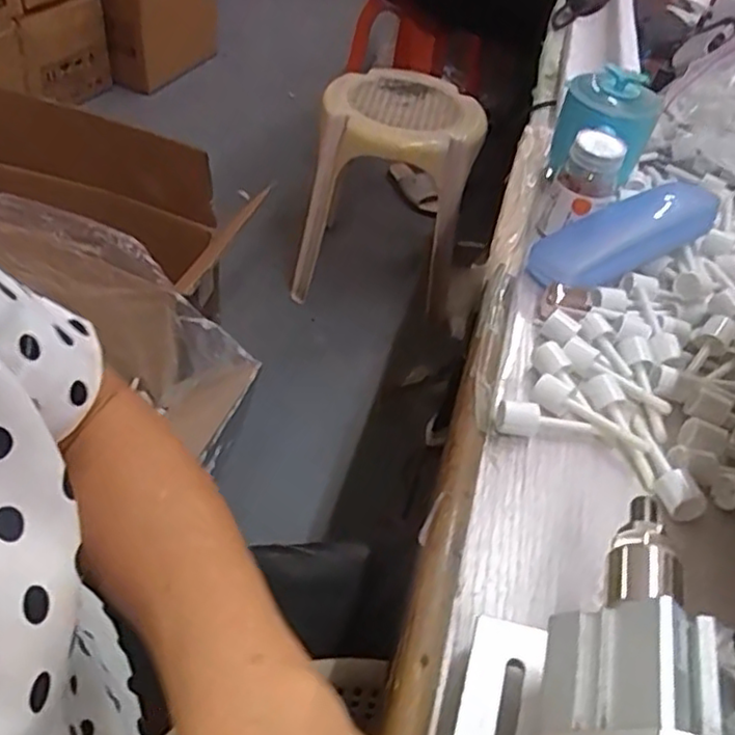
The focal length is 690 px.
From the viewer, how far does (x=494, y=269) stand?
51.7cm

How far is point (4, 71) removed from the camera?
1333 millimetres

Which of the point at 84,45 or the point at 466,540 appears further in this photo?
the point at 84,45

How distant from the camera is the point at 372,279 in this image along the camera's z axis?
1.739m

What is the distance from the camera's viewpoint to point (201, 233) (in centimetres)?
122.4

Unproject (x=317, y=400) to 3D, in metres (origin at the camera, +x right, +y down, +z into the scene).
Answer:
(-0.098, 0.064, 1.353)

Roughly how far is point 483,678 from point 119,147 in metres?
1.144

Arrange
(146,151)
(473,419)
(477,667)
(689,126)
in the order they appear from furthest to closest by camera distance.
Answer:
(146,151), (689,126), (473,419), (477,667)

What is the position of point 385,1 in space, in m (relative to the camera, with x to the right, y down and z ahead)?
(0.054, -1.088, 2.056)

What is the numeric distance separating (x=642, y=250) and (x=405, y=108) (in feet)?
3.412

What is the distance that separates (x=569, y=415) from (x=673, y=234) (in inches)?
7.61

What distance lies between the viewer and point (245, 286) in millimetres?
1550

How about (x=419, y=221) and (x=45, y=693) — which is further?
(x=419, y=221)

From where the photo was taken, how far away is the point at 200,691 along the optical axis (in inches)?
8.62

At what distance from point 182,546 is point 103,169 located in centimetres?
113.8

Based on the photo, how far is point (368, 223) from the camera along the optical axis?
74.01 inches

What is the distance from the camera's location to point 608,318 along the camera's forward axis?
484 millimetres

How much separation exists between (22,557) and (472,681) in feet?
0.603

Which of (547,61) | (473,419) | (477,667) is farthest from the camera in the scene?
(547,61)

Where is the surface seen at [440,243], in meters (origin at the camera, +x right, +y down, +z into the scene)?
(0.161, -0.273, 1.520)

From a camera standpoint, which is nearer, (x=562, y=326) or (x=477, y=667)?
(x=477, y=667)

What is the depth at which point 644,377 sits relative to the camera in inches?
17.63

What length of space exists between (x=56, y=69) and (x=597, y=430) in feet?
6.691
